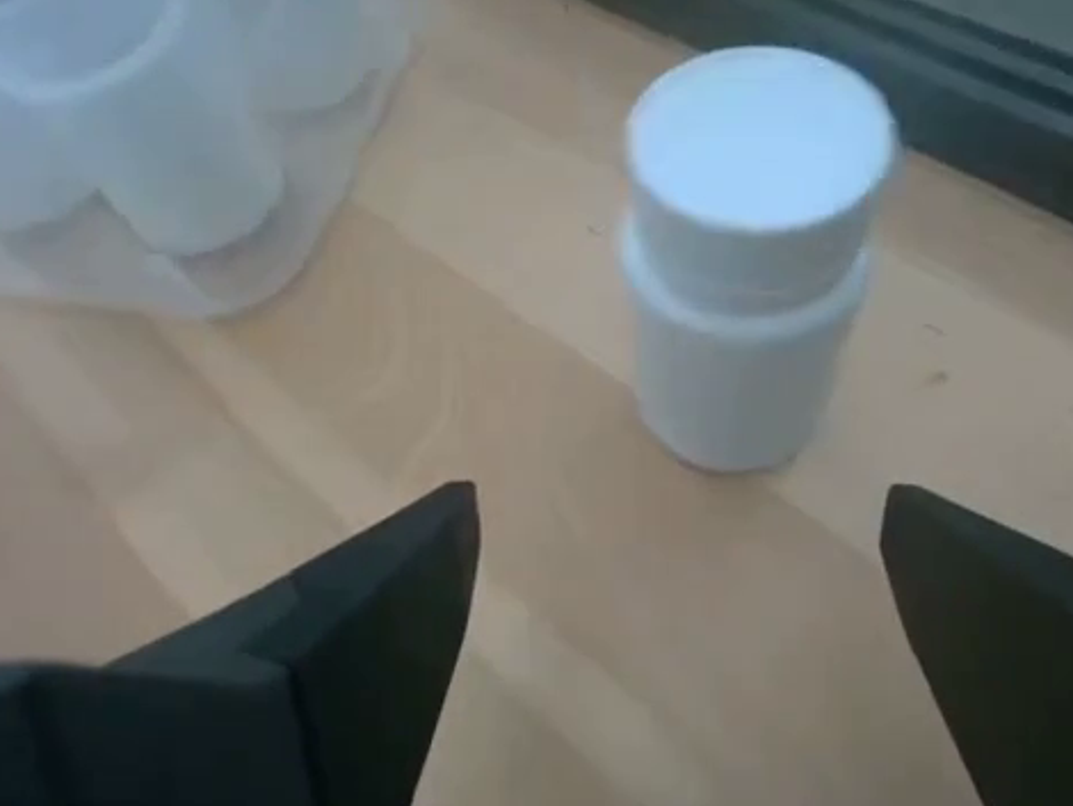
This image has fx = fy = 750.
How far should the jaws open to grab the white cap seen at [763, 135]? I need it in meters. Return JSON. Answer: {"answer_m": 0.034}
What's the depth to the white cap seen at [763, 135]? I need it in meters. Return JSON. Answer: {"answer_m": 0.107}
